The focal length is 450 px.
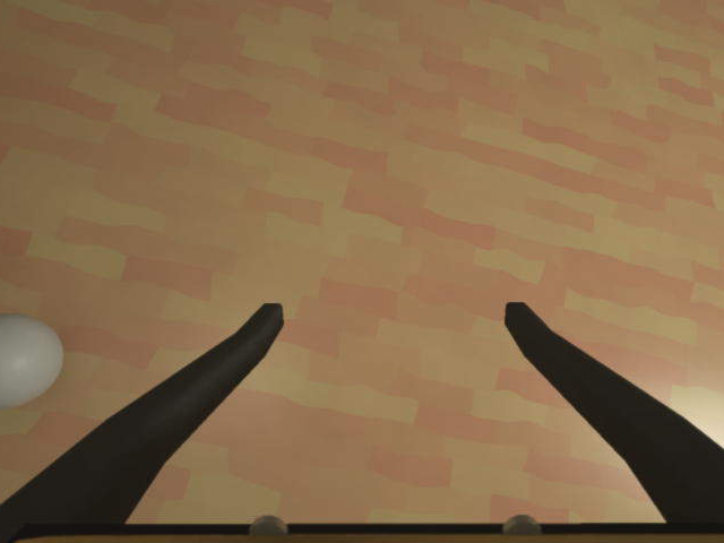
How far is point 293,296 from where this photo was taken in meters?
0.34

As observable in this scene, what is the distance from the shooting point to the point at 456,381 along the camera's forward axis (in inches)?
13.45

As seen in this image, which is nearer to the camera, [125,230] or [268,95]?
[125,230]

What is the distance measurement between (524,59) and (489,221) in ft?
0.56

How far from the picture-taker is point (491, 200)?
1.250 ft

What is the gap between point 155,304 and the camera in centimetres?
33.2

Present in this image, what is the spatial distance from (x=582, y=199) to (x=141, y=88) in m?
0.38

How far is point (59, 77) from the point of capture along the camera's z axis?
0.36 m

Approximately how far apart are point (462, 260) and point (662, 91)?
0.28 meters

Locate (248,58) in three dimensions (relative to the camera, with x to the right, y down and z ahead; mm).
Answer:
(-94, -178, 386)

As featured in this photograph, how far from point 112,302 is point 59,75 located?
185 mm

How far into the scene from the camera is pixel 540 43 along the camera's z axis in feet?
1.40

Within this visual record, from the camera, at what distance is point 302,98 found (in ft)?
1.26

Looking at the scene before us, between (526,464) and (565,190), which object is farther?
(565,190)

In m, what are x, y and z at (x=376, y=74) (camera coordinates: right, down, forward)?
(0.013, -0.173, 0.397)

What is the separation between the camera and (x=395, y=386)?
33.6 centimetres

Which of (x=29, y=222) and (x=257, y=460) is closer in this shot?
(x=257, y=460)

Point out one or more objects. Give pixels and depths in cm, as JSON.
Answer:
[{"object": "ball", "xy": [0, 361], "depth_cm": 26.4}]
